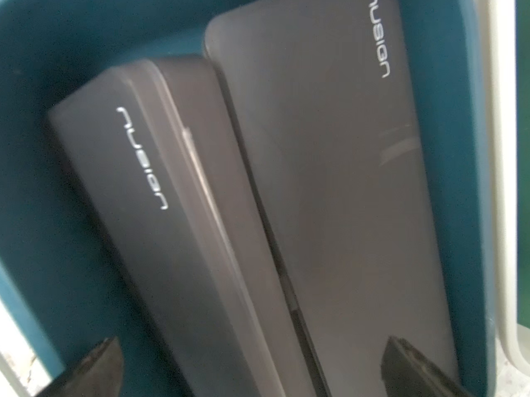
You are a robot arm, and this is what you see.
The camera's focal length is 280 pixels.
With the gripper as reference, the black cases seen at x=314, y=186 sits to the right.
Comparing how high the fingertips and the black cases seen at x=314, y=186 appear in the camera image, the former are lower.
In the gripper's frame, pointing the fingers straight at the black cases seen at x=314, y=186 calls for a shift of 0.9in to the right and 1.7in up.
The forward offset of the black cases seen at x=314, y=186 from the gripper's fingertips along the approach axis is 1.3in.
